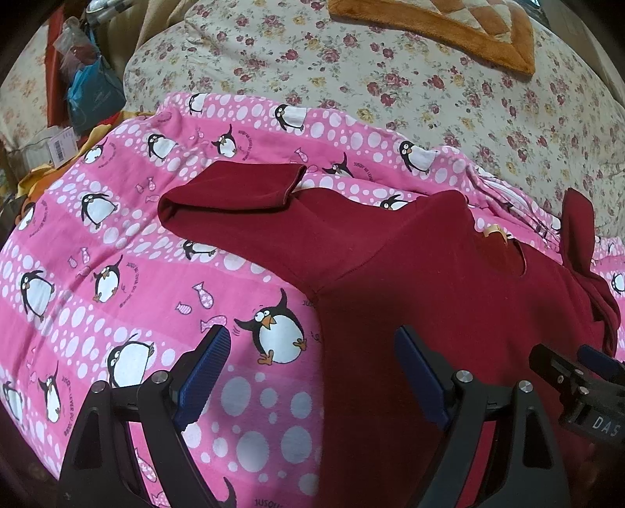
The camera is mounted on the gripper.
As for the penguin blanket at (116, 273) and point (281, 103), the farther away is point (281, 103).
